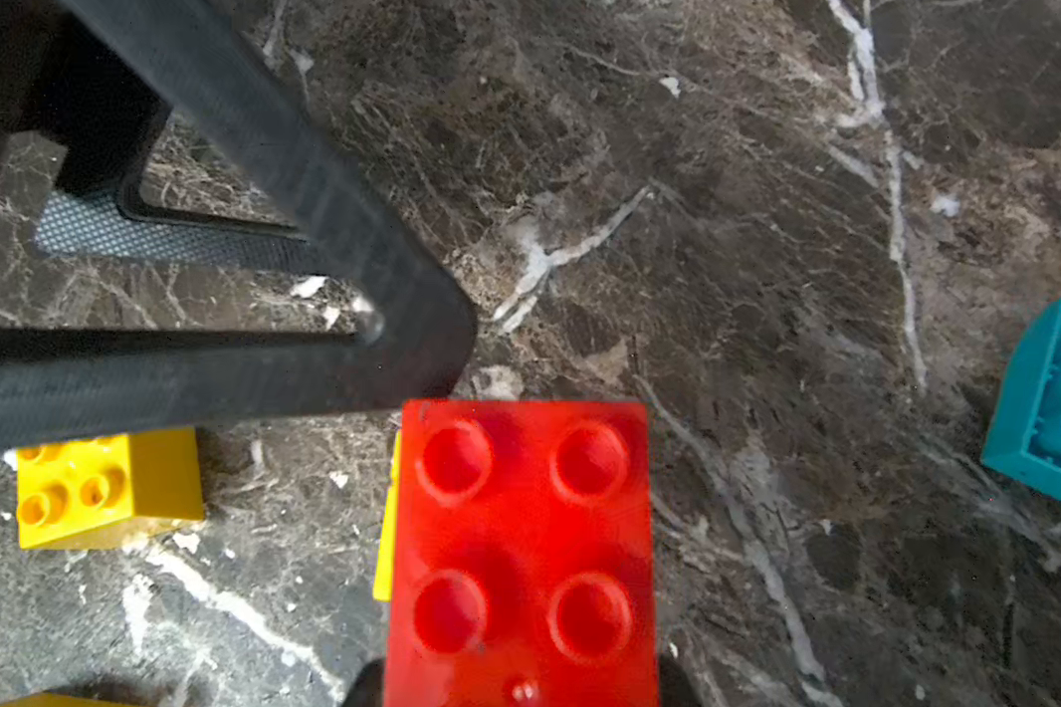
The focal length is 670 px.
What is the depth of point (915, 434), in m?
0.208
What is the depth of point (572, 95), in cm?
25.0
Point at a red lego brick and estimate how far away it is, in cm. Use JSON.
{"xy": [521, 656], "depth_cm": 7.5}
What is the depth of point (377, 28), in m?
0.264
